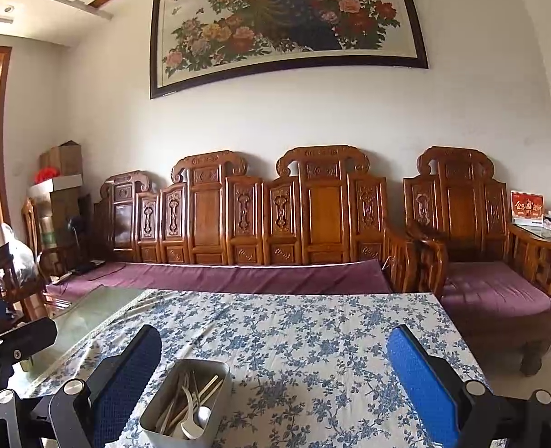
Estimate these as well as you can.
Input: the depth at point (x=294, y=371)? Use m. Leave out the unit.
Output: 0.542
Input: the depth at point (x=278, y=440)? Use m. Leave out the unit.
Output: 0.363
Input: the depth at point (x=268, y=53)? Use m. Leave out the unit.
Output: 1.498
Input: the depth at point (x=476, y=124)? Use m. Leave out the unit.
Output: 1.308
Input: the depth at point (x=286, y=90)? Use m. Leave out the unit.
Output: 1.543
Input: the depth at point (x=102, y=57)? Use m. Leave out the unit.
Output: 1.758
